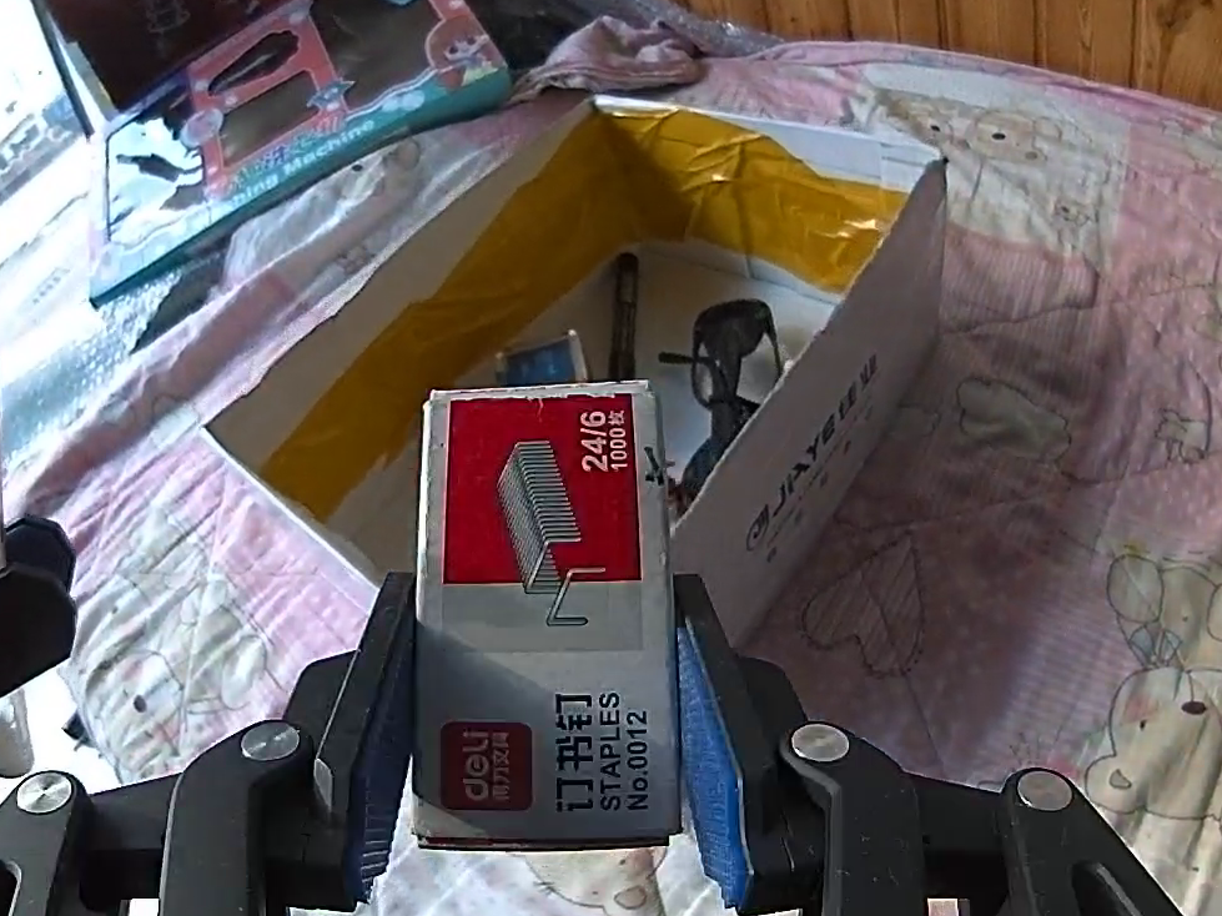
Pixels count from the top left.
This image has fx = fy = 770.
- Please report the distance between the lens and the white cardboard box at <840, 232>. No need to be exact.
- 40 centimeters
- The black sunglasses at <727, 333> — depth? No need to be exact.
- 41 centimeters
